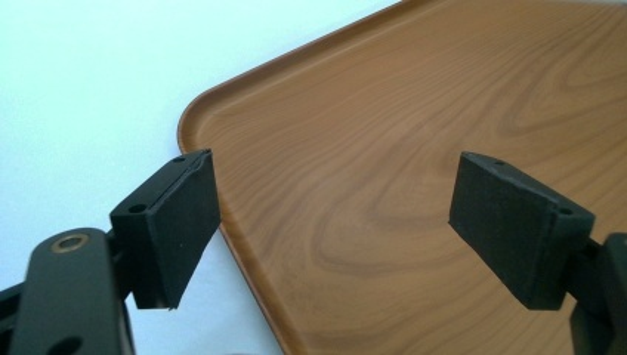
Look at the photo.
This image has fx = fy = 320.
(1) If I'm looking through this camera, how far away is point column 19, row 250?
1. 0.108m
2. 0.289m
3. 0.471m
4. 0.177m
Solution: 4. 0.177m
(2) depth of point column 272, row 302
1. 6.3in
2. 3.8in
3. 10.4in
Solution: 1. 6.3in
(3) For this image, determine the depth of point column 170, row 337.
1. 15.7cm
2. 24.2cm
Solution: 1. 15.7cm
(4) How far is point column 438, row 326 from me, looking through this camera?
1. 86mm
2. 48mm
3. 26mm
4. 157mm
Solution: 4. 157mm
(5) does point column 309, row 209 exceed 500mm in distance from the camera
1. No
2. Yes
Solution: 1. No
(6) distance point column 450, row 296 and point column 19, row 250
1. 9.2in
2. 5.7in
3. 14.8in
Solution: 1. 9.2in
